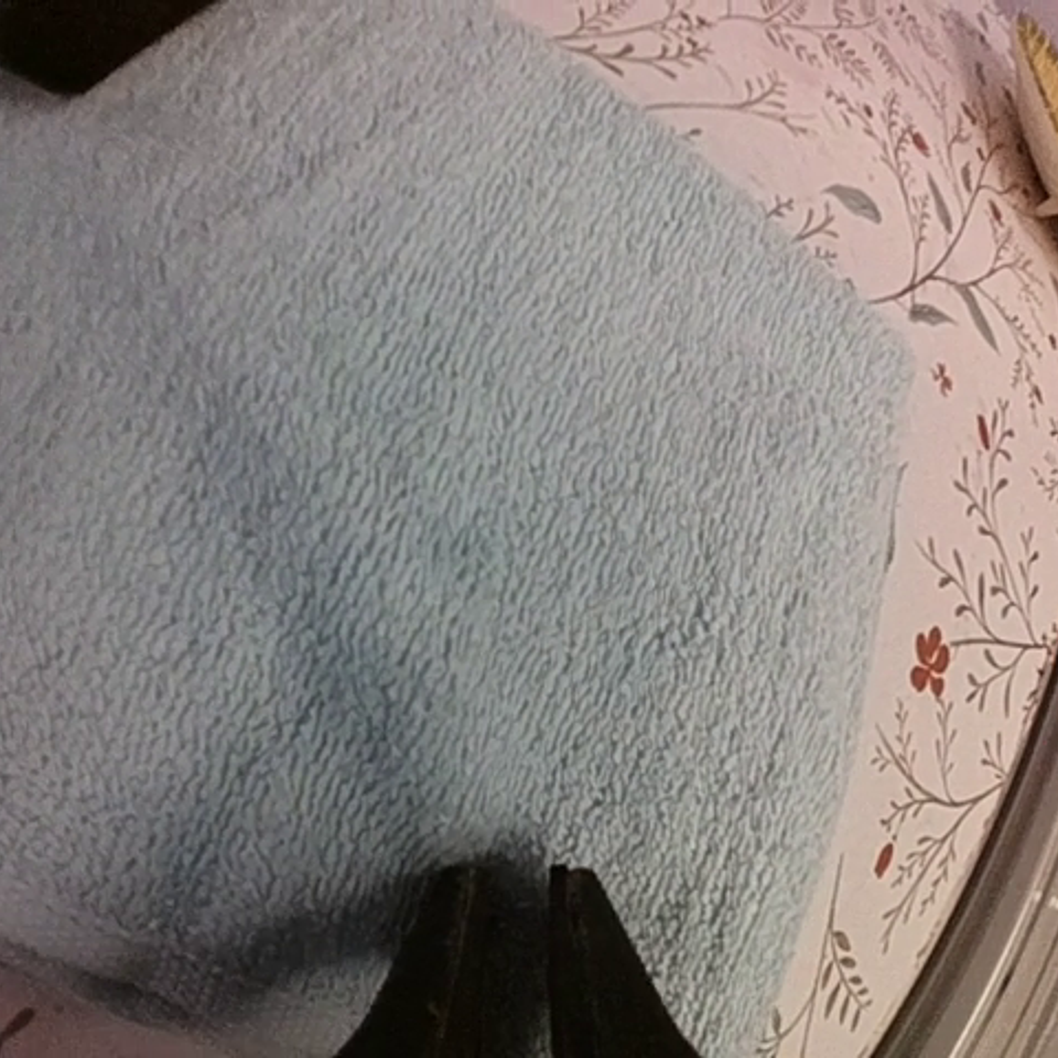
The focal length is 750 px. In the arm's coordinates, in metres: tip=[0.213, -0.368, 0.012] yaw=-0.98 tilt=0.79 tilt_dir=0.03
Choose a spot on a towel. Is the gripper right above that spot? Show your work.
Towel: at (342, 450)
Going straight down, the gripper lands at: (518, 898)
Offset right in the picture: about -0.026 m
Offset up in the picture: about 0.057 m
Picture right, in the arm's axes = (cos(yaw), sin(yaw)) = (cos(-0.98), sin(-0.98)) = (0.557, -0.830)
Picture up, in the arm's axes = (-sin(yaw), cos(yaw)) = (0.830, 0.557)
Move = offset right * picture right + offset up * picture up = -0.026 * (0.557, -0.830) + 0.057 * (0.830, 0.557) = (0.033, 0.053) m
Goal = tip + move = (0.213, -0.368) + (0.033, 0.053) = (0.246, -0.315) m
Distance to move = sqrt(0.033^2 + 0.053^2) = 0.062 m
Lined up (within 0.02 m)? 0.062 >= 0.02, so no
